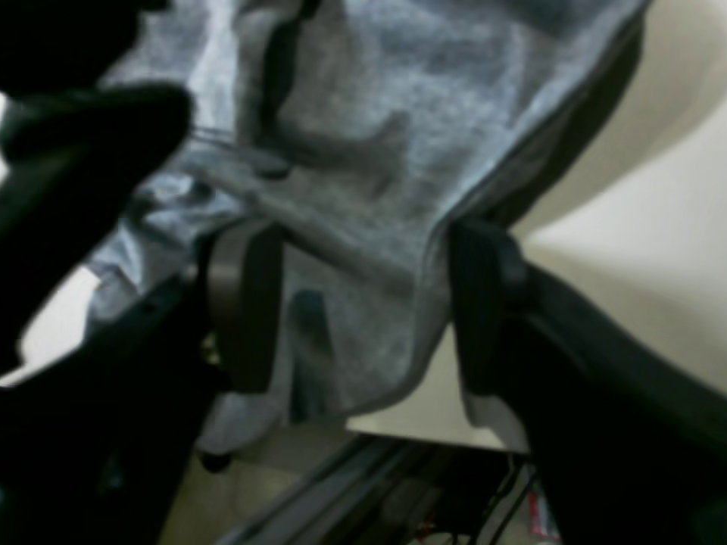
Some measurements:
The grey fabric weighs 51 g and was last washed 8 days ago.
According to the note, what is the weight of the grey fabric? The grey fabric weighs 51 g.
Please identify which of the point at (x=391, y=114) and the surface at (x=697, y=244) is nearest the camera. Reply in plain English. The surface at (x=697, y=244) is closer.
Estimate the real-world distance between the point at (x=391, y=114) and the surface at (x=345, y=54). Reply in plain English. Roughly 2.7cm in a straight line.
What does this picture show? It shows dark gripper fingers at a piece of crumpled grey fabric lying on a pale surface.
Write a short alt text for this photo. Dark gripper fingers close to a folded grey cloth on a pale surface.
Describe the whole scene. A crumpled grey cloth lies across a pale, off-white surface, with dark, blurry gripper parts in front of it. Past the edge of the surface, at the bottom of the view, there are dark shapes and some thin cables.
Tell me the distance from the viewpoint to the surface at (x=600, y=260). Reply in plain English. Roughly 11.0cm from the viewpoint.
